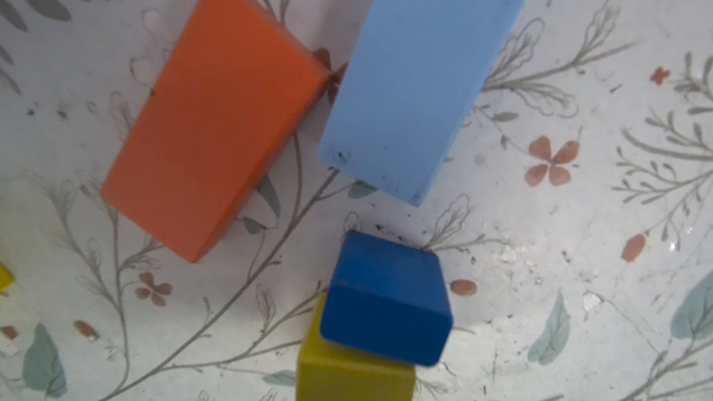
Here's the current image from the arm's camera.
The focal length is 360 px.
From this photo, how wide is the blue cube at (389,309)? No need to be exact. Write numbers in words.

twenty-nine millimetres

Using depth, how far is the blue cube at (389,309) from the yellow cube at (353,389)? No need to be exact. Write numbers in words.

twenty-four millimetres

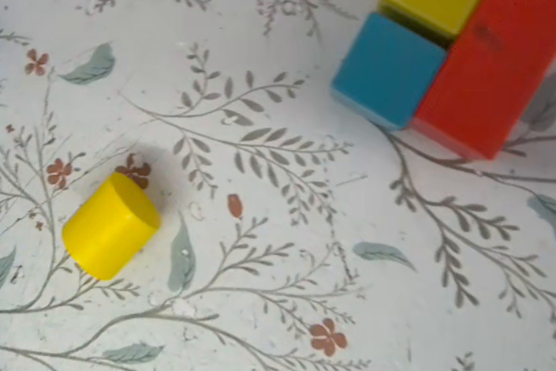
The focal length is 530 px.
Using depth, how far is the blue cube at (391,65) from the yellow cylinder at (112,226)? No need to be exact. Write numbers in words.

one hundred eighteen millimetres

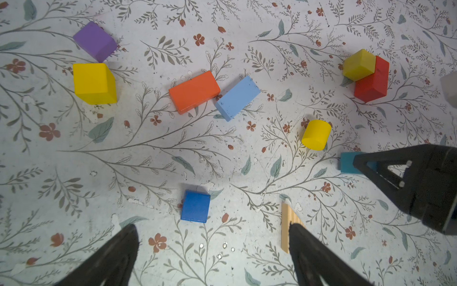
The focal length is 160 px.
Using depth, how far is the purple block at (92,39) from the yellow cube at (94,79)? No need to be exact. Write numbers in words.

fifty-six millimetres

